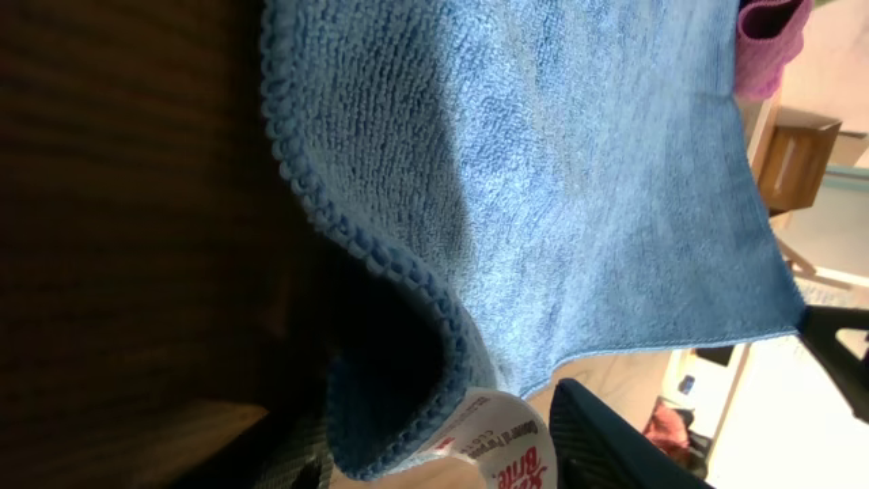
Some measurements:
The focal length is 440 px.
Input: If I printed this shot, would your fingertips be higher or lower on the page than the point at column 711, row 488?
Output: higher
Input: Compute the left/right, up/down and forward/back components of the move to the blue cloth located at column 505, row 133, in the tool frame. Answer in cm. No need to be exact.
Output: right: 2, up: 5, forward: 5
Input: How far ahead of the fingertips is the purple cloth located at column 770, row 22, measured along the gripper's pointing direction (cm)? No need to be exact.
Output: 34
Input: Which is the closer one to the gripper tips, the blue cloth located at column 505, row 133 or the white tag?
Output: white tag
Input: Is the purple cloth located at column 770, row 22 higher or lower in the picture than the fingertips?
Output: higher
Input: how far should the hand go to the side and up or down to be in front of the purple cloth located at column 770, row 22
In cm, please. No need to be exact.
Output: right: 28, up: 8
